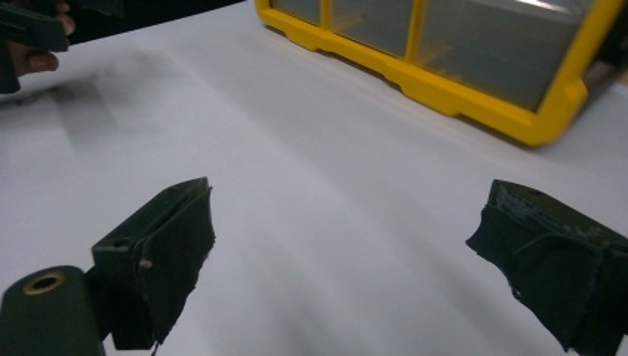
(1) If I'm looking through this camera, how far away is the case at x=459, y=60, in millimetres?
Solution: About 257 millimetres
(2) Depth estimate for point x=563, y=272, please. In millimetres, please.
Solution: About 67 millimetres
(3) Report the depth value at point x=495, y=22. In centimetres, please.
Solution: About 22.2 centimetres
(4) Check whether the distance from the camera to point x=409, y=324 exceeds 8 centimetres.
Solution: Yes
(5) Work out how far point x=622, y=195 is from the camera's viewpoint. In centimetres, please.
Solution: About 20.7 centimetres
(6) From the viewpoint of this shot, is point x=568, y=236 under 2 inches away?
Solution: No
